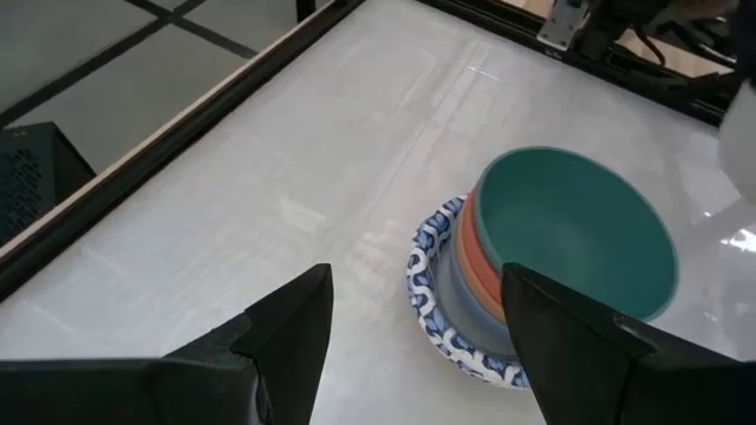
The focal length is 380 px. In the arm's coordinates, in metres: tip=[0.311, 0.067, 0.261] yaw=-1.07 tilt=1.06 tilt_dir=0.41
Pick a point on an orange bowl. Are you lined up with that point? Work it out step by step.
Orange bowl: at (487, 300)
Going straight down, the gripper lands: below the picture
Gap right in the picture ~ 0.093 m
Gap up in the picture ~ 0.080 m
Picture right, in the arm's axes = (cos(yaw), sin(yaw)) = (cos(-1.07), sin(-1.07)) = (0.480, -0.877)
Picture up, in the arm's axes = (-sin(yaw), cos(yaw)) = (0.877, 0.480)
Move = gap right * picture right + gap up * picture up = 0.093 * (0.480, -0.877) + 0.080 * (0.877, 0.480) = (0.115, -0.043) m
Target = tip + move = (0.311, 0.067) + (0.115, -0.043) = (0.426, 0.024) m
Length of the move = sqrt(0.115**2 + (-0.043)**2) = 0.123 m
Lined up (within 0.02 m)? 0.123 >= 0.02, so no
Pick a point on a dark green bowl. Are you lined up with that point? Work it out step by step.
Dark green bowl: at (568, 223)
Going straight down, the gripper lands: below the picture
Gap right in the picture ~ 0.186 m
Gap up in the picture ~ 0.165 m
Picture right, in the arm's axes = (cos(yaw), sin(yaw)) = (cos(-1.07), sin(-1.07)) = (0.480, -0.877)
Picture up, in the arm's axes = (-sin(yaw), cos(yaw)) = (0.877, 0.480)
Move = gap right * picture right + gap up * picture up = 0.186 * (0.480, -0.877) + 0.165 * (0.877, 0.480) = (0.234, -0.084) m
Target = tip + move = (0.311, 0.067) + (0.234, -0.084) = (0.545, -0.017) m
Length of the move = sqrt(0.234**2 + (-0.084)**2) = 0.249 m
Lined up (within 0.02 m)? 0.249 >= 0.02, so no
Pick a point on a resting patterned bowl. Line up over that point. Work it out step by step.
Resting patterned bowl: at (484, 365)
Going straight down, the gripper lands: below the picture
Gap right in the picture ~ 0.103 m
Gap up in the picture ~ 0.049 m
Picture right, in the arm's axes = (cos(yaw), sin(yaw)) = (cos(-1.07), sin(-1.07)) = (0.480, -0.877)
Picture up, in the arm's axes = (-sin(yaw), cos(yaw)) = (0.877, 0.480)
Move = gap right * picture right + gap up * picture up = 0.103 * (0.480, -0.877) + 0.049 * (0.877, 0.480) = (0.092, -0.067) m
Target = tip + move = (0.311, 0.067) + (0.092, -0.067) = (0.403, 0.000) m
Length of the move = sqrt(0.092**2 + (-0.067)**2) = 0.114 m
Already lined up (within 0.02 m)? 0.114 >= 0.02, so no
